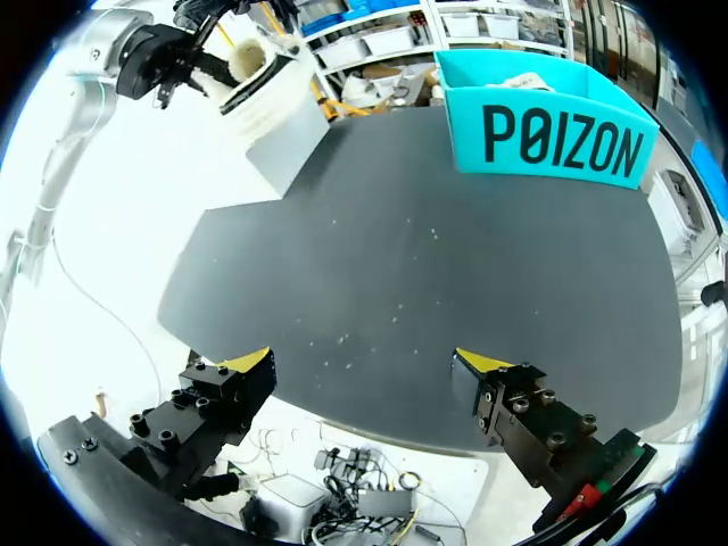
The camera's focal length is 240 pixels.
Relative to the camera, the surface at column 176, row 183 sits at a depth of 113 centimetres.
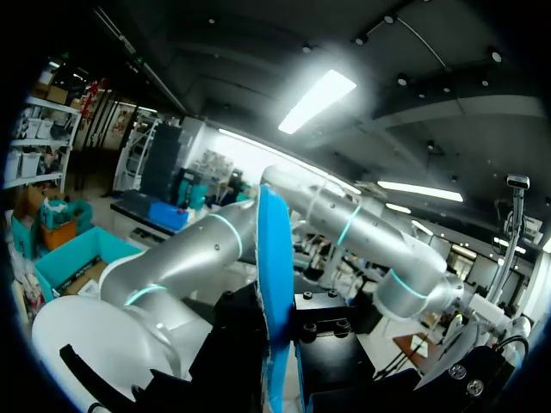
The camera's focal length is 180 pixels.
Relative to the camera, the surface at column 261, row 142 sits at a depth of 459 centimetres.
